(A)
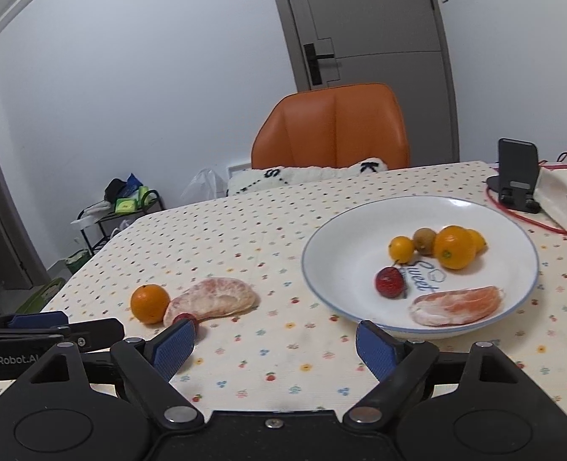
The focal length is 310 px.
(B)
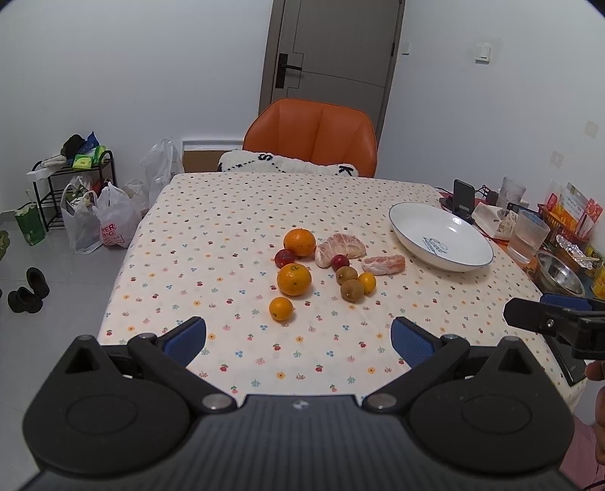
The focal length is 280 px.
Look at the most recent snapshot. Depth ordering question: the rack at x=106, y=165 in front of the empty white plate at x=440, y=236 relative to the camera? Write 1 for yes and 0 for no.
0
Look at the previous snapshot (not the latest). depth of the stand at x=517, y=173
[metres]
Approx. 0.34 m
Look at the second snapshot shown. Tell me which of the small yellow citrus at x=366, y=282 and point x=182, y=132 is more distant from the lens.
Point x=182, y=132
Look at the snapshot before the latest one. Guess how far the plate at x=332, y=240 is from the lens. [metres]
Approx. 0.30 m
